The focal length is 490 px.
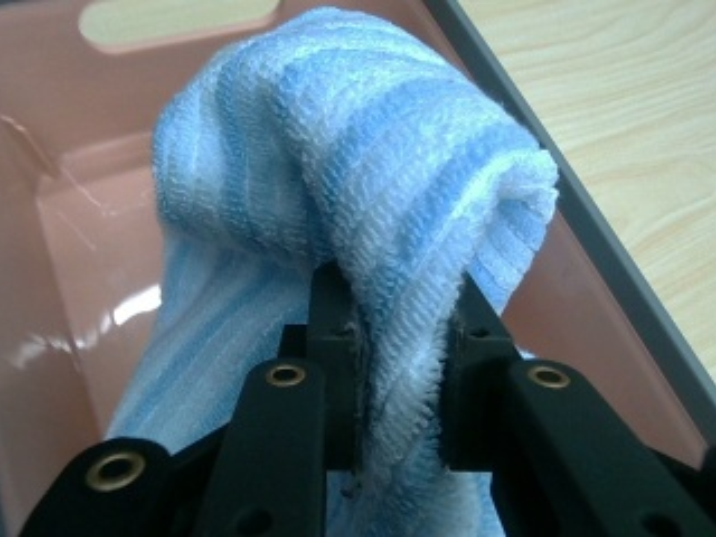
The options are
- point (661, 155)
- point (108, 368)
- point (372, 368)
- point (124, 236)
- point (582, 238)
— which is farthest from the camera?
point (661, 155)

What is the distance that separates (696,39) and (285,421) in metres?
0.446

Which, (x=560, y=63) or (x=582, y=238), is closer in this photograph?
(x=582, y=238)

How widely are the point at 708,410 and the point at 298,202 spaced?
14.0 cm

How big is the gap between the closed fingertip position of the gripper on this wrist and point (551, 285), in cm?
10.2

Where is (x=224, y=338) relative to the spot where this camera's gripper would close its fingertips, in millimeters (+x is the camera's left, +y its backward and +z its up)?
(41, -11, -11)

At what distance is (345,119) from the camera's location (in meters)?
0.093

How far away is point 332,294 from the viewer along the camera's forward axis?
0.091 m

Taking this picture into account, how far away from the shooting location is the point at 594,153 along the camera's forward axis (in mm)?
303

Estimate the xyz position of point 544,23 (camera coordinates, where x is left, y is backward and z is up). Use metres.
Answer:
(-0.130, -0.340, 0.171)

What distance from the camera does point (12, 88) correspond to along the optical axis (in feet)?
0.591

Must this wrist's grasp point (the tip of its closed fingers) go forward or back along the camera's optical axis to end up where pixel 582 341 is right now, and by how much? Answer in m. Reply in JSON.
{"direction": "forward", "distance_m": 0.070}

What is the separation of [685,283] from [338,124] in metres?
0.266

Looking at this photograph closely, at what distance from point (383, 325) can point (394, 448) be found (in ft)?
0.069

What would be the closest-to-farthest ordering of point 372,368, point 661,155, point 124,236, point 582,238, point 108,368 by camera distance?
point 372,368
point 582,238
point 108,368
point 124,236
point 661,155

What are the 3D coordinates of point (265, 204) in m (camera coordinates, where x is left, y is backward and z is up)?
(0.021, -0.109, 0.014)

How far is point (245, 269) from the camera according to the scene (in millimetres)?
132

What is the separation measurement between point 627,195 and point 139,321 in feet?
0.914

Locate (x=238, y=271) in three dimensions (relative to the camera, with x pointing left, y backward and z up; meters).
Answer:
(0.033, -0.134, -0.001)

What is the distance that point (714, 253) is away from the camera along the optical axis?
290 mm

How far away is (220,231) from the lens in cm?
12.0

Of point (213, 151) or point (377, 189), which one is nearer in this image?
point (377, 189)

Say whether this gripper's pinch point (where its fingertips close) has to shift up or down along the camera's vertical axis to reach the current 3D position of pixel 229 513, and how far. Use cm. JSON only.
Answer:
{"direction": "down", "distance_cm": 1.7}

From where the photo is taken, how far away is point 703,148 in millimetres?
323

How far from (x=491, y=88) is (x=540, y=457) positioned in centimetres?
16.1

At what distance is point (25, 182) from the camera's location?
0.692 feet
